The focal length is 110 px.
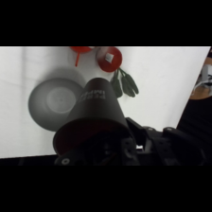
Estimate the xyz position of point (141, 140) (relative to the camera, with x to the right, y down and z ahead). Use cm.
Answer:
(3.8, 3.6, 12.3)

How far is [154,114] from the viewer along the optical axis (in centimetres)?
56.4

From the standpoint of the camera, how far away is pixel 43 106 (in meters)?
0.38

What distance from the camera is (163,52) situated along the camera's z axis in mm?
455

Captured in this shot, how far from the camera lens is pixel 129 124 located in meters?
0.14

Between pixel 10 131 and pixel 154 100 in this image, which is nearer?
pixel 10 131

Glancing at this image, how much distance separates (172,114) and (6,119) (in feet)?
2.34

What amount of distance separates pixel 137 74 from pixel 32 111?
0.39m

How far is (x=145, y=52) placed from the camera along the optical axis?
432 millimetres

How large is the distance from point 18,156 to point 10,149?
0.137ft

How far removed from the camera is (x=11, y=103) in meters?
0.36

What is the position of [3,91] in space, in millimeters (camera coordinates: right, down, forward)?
(-306, -48, 339)

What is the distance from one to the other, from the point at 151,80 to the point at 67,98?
351 mm

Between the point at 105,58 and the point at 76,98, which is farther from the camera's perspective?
the point at 76,98

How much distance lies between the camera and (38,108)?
35.3 centimetres

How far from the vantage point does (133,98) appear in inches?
19.41

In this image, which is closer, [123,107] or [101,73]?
[101,73]
